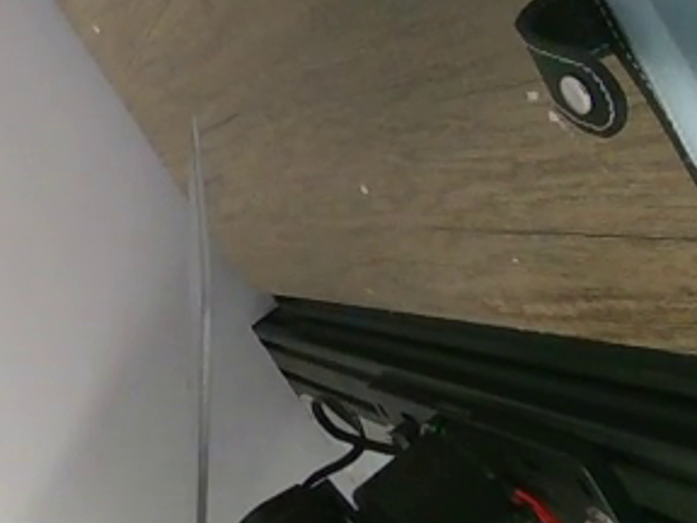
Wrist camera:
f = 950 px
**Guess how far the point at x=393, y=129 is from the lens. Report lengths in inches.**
14 in

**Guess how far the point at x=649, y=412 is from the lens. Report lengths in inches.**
14 in

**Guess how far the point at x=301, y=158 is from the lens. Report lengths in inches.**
18 in

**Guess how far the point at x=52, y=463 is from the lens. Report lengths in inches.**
27 in

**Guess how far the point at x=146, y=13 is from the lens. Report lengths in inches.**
19 in

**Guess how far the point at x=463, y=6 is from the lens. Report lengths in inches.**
11 in

